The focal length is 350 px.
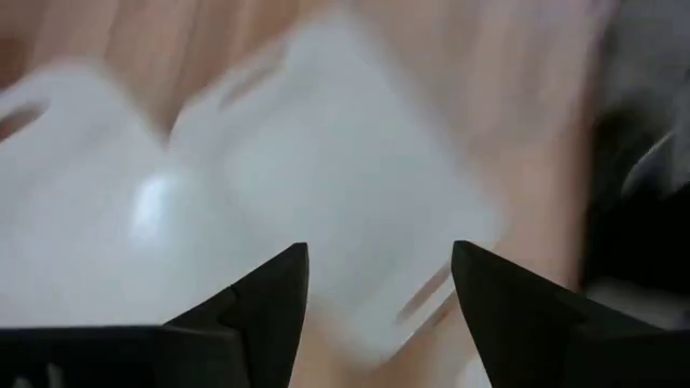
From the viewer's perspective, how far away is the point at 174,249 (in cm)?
26.9

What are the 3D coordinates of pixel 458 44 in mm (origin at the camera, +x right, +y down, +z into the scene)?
(104, -144, 326)

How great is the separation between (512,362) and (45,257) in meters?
0.309

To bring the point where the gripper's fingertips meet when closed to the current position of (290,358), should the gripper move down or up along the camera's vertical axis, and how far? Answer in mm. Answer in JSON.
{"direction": "down", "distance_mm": 21}

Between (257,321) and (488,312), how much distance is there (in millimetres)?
55

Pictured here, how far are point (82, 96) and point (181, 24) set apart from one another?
9.2 cm

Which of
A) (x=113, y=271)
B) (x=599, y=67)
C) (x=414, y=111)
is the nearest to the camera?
(x=113, y=271)

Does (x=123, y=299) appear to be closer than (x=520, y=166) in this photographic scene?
Yes

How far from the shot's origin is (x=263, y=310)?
67 mm

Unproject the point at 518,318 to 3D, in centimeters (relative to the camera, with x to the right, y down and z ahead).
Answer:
(3.6, 2.5, 7.3)

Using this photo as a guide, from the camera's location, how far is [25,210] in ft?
0.815

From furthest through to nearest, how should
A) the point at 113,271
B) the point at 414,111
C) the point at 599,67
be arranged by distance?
the point at 599,67, the point at 414,111, the point at 113,271

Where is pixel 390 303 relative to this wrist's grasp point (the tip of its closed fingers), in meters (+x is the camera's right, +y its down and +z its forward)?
(0.027, 0.074, 0.196)

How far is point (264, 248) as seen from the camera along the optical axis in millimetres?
284

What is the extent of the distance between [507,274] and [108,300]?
0.938 ft

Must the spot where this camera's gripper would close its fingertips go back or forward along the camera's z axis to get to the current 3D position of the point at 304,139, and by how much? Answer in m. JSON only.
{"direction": "forward", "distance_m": 0.184}

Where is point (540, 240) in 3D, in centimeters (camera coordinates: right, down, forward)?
(18.8, 4.2, 34.0)

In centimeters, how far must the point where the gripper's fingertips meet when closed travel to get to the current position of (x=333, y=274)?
19.3

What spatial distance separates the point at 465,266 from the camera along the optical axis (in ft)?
0.318

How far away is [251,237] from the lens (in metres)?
0.282

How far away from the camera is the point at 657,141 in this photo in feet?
1.037

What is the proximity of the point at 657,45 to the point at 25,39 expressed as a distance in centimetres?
57.7

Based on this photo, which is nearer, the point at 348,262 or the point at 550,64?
the point at 348,262

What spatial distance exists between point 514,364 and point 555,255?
0.318 m

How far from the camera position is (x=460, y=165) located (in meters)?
0.323

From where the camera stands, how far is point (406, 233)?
0.310m

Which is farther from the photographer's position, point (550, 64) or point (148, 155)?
point (550, 64)
